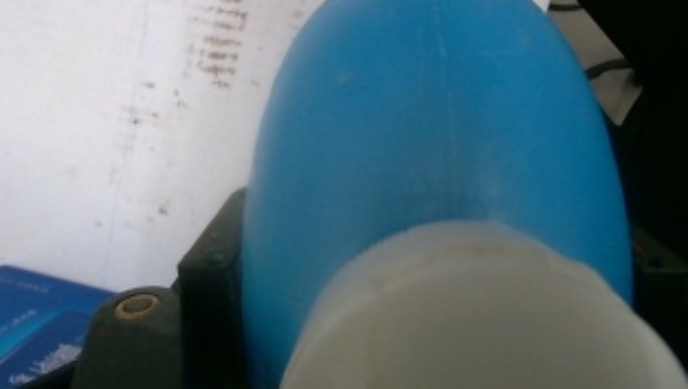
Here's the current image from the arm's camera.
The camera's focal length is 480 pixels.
**Depth of the spot at <126, 315> from the viewer?**
approximately 8.1 centimeters

**depth from camera for the spot at <242, 273>**
approximately 9.0 centimeters

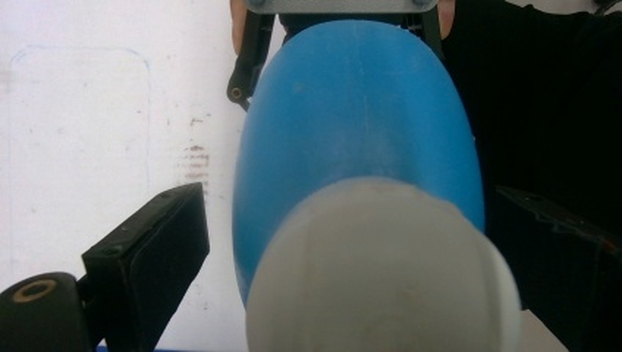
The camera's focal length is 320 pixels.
**Depth of the spot at <173, 321> from the viewer?**
approximately 40.9 centimeters

**depth from camera for the spot at <594, 175>**
approximately 34.8 centimeters

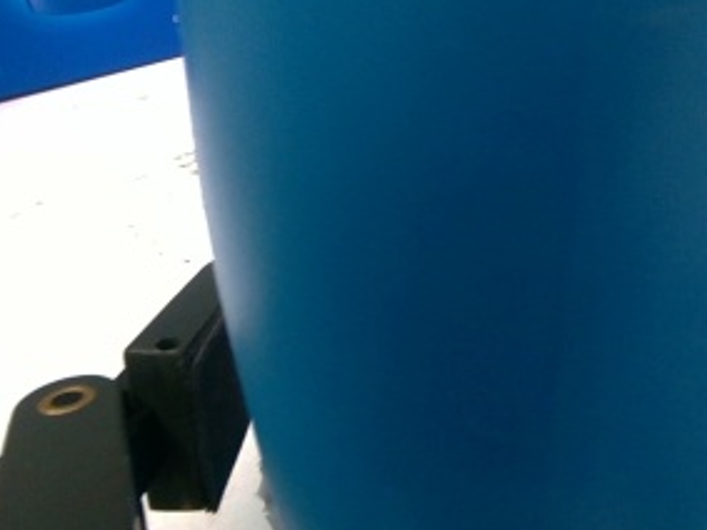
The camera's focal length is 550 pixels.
**Depth of the spot at <26, 1> from the viewer?**
approximately 37.3 centimeters

**depth from camera for the spot at <31, 296>**
approximately 19.1 centimeters

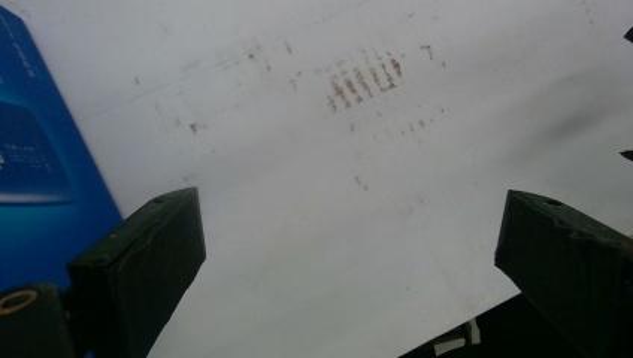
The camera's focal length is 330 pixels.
**Depth of the spot at <35, 154> from the viewer?**
approximately 19.6 centimeters

**depth from camera for the spot at <173, 66>**
approximately 26.5 centimeters

